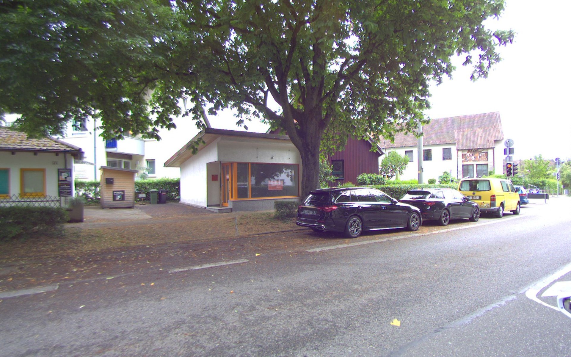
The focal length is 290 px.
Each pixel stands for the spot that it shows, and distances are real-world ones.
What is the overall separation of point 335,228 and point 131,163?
20517 mm

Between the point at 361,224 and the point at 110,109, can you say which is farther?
the point at 110,109

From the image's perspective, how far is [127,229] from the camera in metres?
9.09

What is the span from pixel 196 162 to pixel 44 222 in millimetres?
10169

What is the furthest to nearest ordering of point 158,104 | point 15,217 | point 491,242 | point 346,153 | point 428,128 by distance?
1. point 428,128
2. point 346,153
3. point 158,104
4. point 491,242
5. point 15,217

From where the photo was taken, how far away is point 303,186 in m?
11.5

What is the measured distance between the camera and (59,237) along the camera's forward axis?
7.08m

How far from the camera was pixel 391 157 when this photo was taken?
92.0 ft

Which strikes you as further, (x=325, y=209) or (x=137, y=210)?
(x=137, y=210)

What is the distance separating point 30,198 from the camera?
12399mm

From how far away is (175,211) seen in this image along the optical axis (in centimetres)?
1431

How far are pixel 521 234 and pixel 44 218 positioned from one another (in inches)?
512

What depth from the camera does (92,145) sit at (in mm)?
20126

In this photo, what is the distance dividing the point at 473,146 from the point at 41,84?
57.0m

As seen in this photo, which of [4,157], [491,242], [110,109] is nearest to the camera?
[491,242]

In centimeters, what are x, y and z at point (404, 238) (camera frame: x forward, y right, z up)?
(806, 320, -153)

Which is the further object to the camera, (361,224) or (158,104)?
(158,104)

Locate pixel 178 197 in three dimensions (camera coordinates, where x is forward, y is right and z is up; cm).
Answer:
(2096, -783, -115)

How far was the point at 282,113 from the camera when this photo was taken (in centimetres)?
1082

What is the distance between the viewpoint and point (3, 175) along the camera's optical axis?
12113 mm

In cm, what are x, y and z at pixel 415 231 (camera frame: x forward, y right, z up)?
(948, 413, -157)

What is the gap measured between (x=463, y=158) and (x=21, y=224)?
58.0 m

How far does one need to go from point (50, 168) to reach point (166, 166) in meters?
9.89
